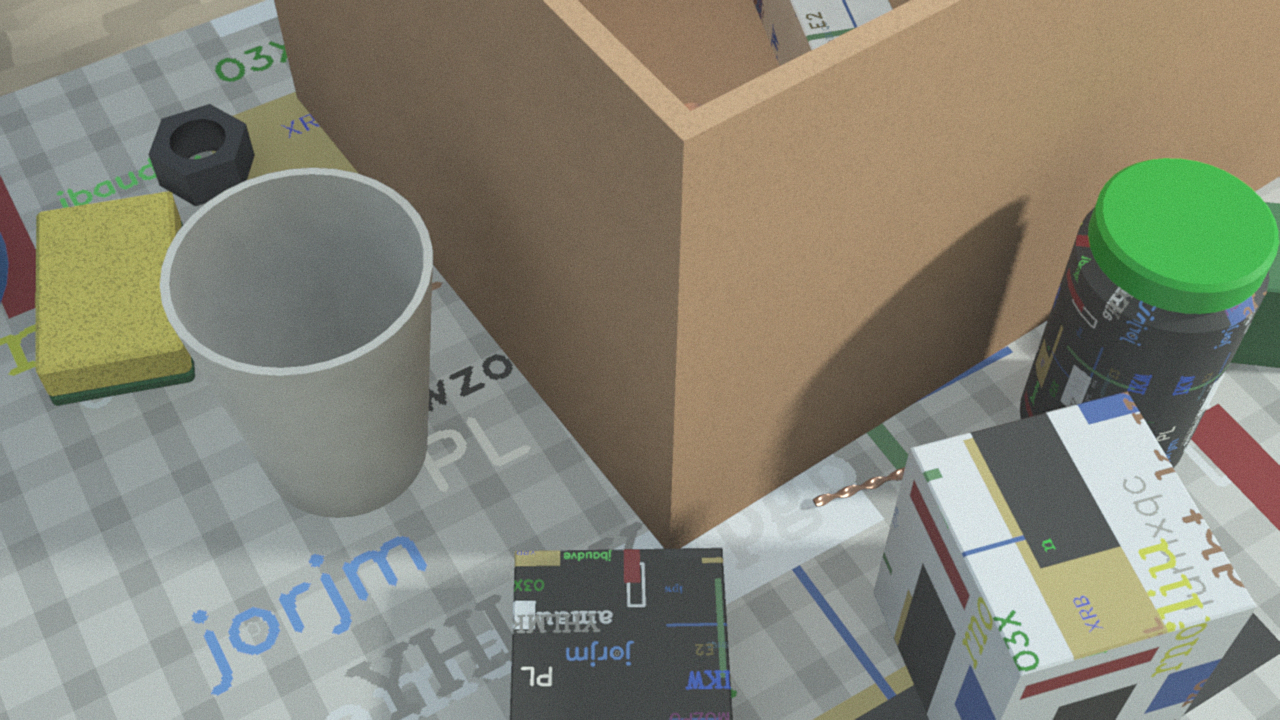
which is nearer, the jar seen at (1156, 296) or the nut seen at (197, 139)
The jar.
Determine whether the cup seen at (305, 306) is positioned farther from the camera than the box seen at (1056, 573). (Y/N)
Y.
distance from pixel (1021, 636) to the cup seen at (305, 306)? (Unit: centimeters)
Approximately 29.5 cm.
